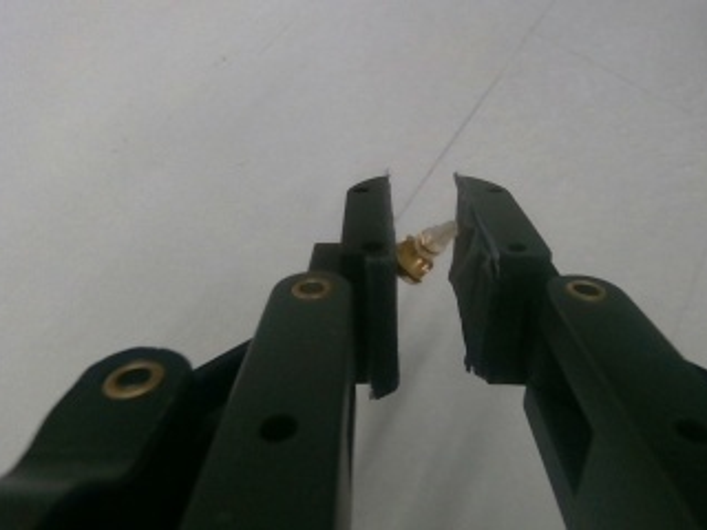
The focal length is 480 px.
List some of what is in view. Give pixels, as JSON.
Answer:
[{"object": "small bulb", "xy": [425, 250]}]

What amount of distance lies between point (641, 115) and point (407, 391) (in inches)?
5.30

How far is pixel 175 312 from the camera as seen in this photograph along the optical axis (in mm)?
145

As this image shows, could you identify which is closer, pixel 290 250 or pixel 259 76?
pixel 290 250

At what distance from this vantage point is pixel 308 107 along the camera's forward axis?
0.172 meters

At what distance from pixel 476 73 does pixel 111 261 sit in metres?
0.142

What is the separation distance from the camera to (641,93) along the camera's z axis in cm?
17.4

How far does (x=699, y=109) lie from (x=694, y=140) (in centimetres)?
1.5

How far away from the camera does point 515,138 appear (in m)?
0.167

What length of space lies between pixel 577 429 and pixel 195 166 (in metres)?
0.139

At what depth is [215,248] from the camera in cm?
15.3

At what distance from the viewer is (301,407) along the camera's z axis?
0.059 metres

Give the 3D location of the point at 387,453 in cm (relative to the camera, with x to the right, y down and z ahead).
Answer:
(0.9, 5.2, 13.0)

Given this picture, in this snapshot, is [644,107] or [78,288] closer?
[78,288]

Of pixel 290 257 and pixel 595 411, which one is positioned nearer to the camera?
pixel 595 411

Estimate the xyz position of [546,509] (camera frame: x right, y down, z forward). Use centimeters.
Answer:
(5.2, 6.6, 12.4)

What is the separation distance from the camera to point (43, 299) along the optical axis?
14.7cm

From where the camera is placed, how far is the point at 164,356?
0.231 ft
